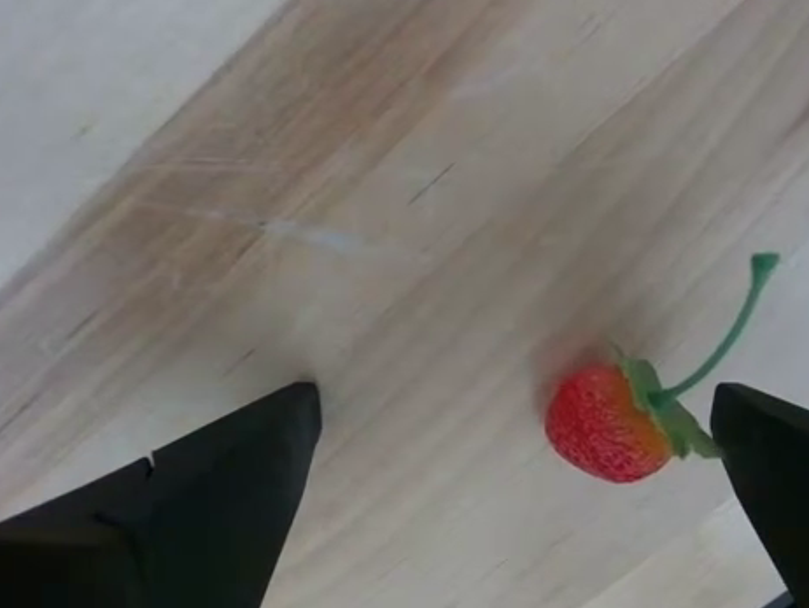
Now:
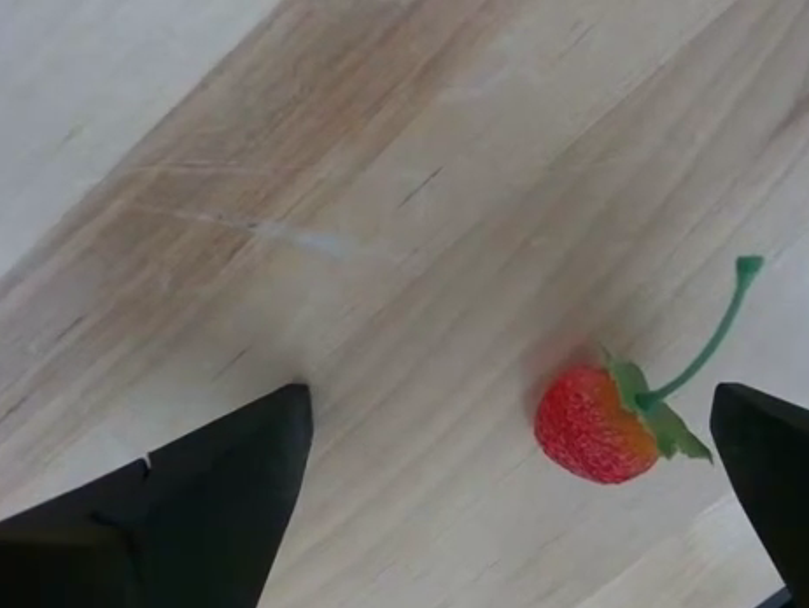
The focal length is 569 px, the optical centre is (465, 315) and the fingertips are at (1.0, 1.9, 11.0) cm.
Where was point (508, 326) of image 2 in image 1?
[518, 324]
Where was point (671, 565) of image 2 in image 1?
[681, 563]
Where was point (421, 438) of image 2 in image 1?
[429, 437]
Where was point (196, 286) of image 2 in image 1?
[207, 284]
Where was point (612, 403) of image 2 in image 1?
[625, 402]
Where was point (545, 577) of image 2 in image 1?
[553, 576]
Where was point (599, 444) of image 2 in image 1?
[611, 442]
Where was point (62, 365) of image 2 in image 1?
[71, 363]
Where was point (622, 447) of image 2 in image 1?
[635, 446]
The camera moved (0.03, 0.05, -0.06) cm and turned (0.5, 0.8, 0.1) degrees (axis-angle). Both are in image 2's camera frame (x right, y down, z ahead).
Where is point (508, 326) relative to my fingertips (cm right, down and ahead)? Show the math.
Same point in image 1: (518, 324)
Lens distortion: small
Corrected for the turn = (518, 324) rotated by (-0.5, -0.8, -0.1) degrees = (510, 329)
Parallax in y = 329 - 326 = 3 px, too small to triangulate
Depth by eye ≈ 10.8 cm
Right of the camera = (x - centre x) · depth / focal length = (508 - 465) · 10.8 / 569 = 0.8 cm
Down from the camera = (y - centre y) · depth / focal length = (326 - 315) · 10.8 / 569 = 0.2 cm
Offset = (right, down, depth) - fingertips = (0.8, 0.2, 10.8) - (1.0, 1.9, 11.0) = (-0.2, -1.7, -0.2) cm
Between the fingers? maybe
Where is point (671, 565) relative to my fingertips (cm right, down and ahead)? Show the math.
Same point in image 1: (681, 563)
Lens distortion: small
Corrected for the turn = (681, 563) rotated by (-0.5, -0.8, -0.1) degrees = (673, 567)
Parallax in x = 673 - 671 = 2 px, too small to triangulate
Depth by eye ≈ 14.1 cm
Right of the camera = (x - centre x) · depth / focal length = (671 - 465) · 14.1 / 569 = 5.1 cm
Down from the camera = (y - centre y) · depth / focal length = (565 - 315) · 14.1 / 569 = 6.2 cm
Offset = (right, down, depth) - fingertips = (5.1, 6.2, 14.1) - (1.0, 1.9, 11.0) = (4.1, 4.3, 3.1) cm
Between the fingers? no
